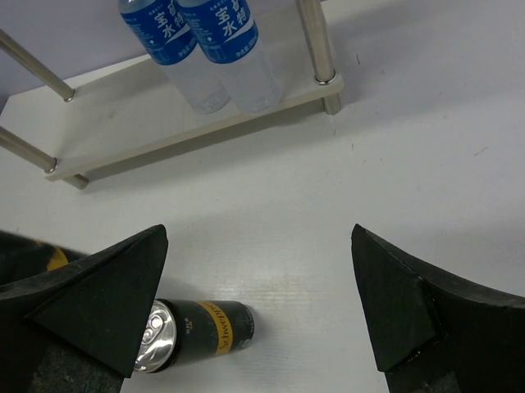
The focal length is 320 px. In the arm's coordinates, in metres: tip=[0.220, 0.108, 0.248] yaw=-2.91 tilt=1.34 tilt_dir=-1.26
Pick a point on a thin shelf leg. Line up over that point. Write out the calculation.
Thin shelf leg: pixel (312, 24)
Where the gripper would land: (339, 302)
Error right in the image ≈ 0.019 m (measured parallel to the ground, though from here the point appears left of the landing spot)
Error up in the image ≈ 0.268 m
Image right, in the arm's axes = (cos(yaw), sin(yaw)) = (cos(-2.91), sin(-2.91)) = (-0.973, -0.230)
Image up, in the arm's axes = (-sin(yaw), cos(yaw)) = (0.230, -0.973)
Move = error right × image right + error up × image up = 0.019 × (-0.973, -0.230) + 0.268 × (0.230, -0.973) = (0.043, -0.265) m
Target = tip + move = (0.220, 0.108) + (0.043, -0.265) = (0.263, -0.157) m
Length of the move = √(0.043² + (-0.265)²) = 0.268 m
Lined up to begin with (within 0.02 m)? 0.268 ≥ 0.02, so no
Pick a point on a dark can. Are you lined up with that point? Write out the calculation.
Dark can: pixel (186, 331)
Where the gripper would land: (339, 302)
Error right in the image ≈ -0.104 m
Error up in the image ≈ -0.035 m
Image right, in the arm's axes = (cos(yaw), sin(yaw)) = (cos(-2.91), sin(-2.91)) = (-0.973, -0.230)
Image up, in the arm's axes = (-sin(yaw), cos(yaw)) = (0.230, -0.973)
Move = error right × image right + error up × image up = -0.104 × (-0.973, -0.230) + (-0.035) × (0.230, -0.973) = (0.093, 0.058) m
Target = tip + move = (0.220, 0.108) + (0.093, 0.058) = (0.313, 0.166) m
Length of the move = √(0.093² + 0.058²) = 0.110 m
Lined up (within 0.02 m)? 0.110 ≥ 0.02, so no
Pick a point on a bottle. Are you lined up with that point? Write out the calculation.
Bottle: pixel (223, 26)
Where the gripper would land: (339, 302)
Error right in the image ≈ -0.060 m
Error up in the image ≈ 0.235 m
Image right, in the arm's axes = (cos(yaw), sin(yaw)) = (cos(-2.91), sin(-2.91)) = (-0.973, -0.230)
Image up, in the arm's axes = (-sin(yaw), cos(yaw)) = (0.230, -0.973)
Move = error right × image right + error up × image up = -0.060 × (-0.973, -0.230) + 0.235 × (0.230, -0.973) = (0.112, -0.215) m
Target = tip + move = (0.220, 0.108) + (0.112, -0.215) = (0.332, -0.107) m
Length of the move = √(0.112² + (-0.215)²) = 0.242 m
Lined up (within 0.02 m)? 0.242 ≥ 0.02, so no
